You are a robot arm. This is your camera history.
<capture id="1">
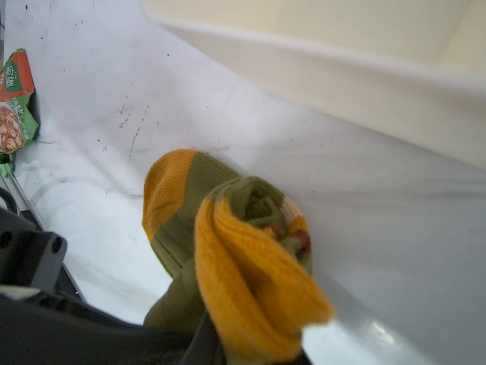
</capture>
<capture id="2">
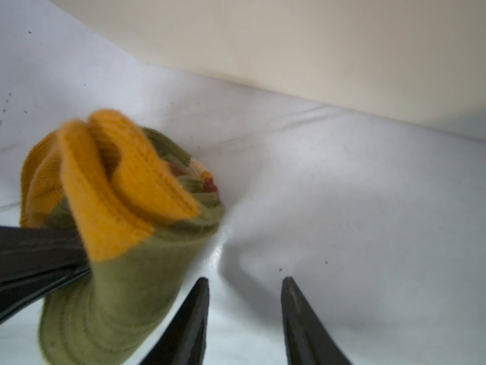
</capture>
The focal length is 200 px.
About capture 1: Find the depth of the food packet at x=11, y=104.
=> 27.5 cm
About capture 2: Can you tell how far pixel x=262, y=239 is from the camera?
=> 10.5 cm
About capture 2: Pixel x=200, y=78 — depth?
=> 10.2 cm
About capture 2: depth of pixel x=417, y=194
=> 8.8 cm
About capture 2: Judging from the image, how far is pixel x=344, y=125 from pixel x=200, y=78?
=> 7.3 cm
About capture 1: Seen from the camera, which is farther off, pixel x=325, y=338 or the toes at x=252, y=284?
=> pixel x=325, y=338
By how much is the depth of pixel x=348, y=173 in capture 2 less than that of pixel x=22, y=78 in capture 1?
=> 17.8 cm
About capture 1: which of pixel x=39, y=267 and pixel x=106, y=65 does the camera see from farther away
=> pixel x=106, y=65
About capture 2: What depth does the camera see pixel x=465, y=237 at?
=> 8.6 cm
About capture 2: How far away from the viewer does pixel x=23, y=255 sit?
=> 7.4 cm
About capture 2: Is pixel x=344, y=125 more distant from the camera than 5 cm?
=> yep
